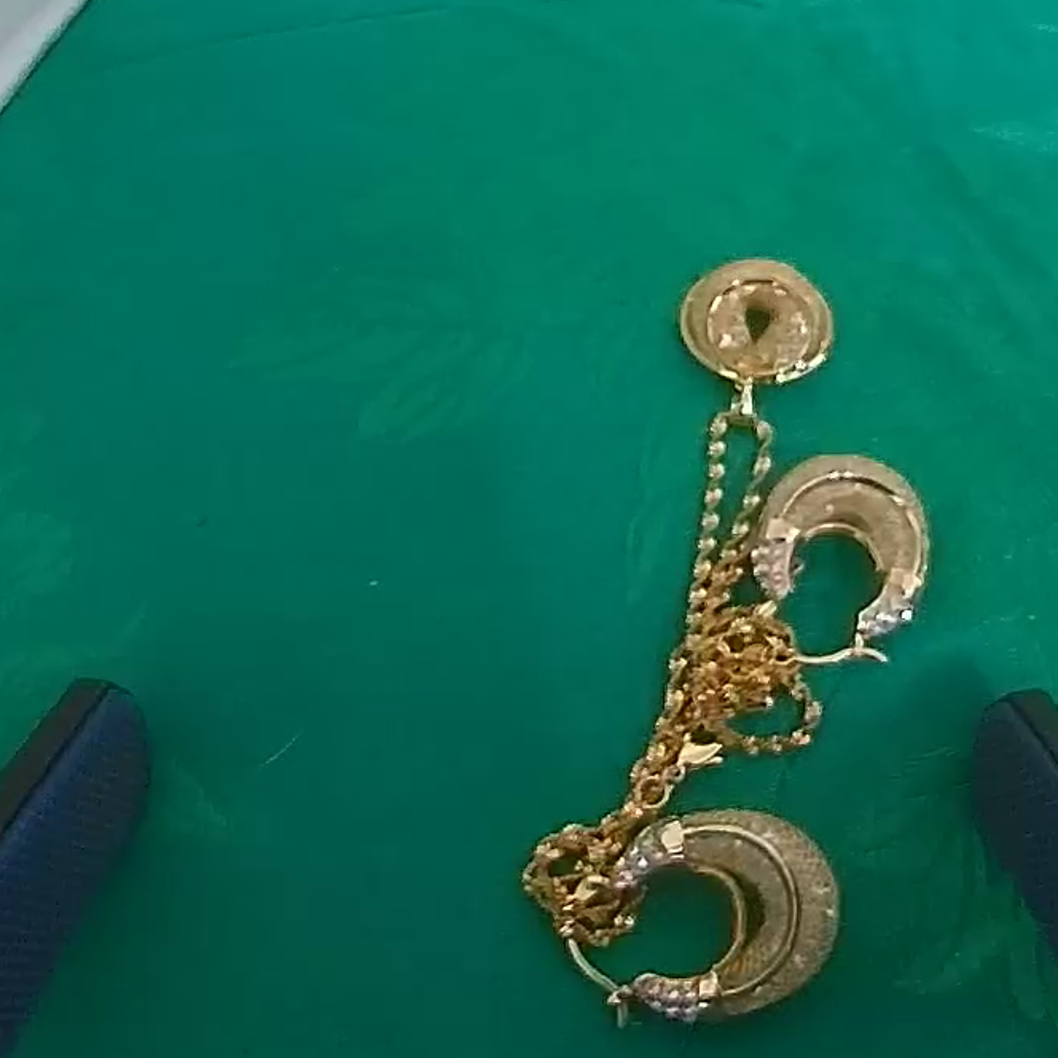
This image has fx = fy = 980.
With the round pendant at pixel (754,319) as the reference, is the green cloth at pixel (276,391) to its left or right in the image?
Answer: Left.
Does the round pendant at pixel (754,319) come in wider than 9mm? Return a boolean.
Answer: True
